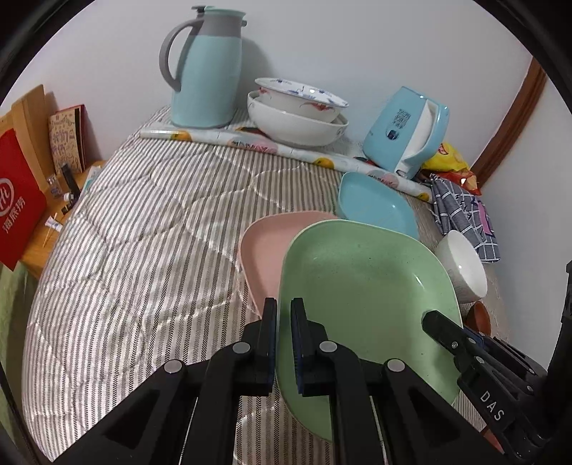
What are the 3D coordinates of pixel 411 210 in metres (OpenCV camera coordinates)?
(0.218, -0.064, 0.322)

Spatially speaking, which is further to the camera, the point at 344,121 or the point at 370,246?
the point at 344,121

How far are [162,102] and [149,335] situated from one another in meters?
0.518

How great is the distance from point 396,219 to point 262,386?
13.56 inches

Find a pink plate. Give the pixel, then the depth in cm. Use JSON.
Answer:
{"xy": [265, 250], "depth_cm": 23.1}

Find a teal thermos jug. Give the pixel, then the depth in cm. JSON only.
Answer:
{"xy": [205, 68], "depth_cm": 25.2}

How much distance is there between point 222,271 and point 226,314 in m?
0.045

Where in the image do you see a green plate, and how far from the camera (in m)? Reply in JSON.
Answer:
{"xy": [365, 285], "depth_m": 0.162}

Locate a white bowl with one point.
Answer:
[461, 264]

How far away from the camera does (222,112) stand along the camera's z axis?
1.118ft

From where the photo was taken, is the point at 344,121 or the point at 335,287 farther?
the point at 344,121

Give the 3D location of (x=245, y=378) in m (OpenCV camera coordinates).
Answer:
(-0.013, 0.045, 0.066)

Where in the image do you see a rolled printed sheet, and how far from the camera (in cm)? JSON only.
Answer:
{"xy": [286, 148], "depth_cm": 33.6}

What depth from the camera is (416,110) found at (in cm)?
31.1

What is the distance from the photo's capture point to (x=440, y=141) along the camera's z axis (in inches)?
11.34

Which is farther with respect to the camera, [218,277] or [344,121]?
[344,121]

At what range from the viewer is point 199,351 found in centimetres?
16.5

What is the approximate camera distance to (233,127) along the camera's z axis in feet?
1.236

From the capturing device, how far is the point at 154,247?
20.6 centimetres

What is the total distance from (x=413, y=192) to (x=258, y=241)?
0.363m

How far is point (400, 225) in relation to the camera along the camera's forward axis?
1.058 ft

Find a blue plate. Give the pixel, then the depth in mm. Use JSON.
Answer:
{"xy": [375, 203], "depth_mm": 336}

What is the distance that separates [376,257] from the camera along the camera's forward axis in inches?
6.65
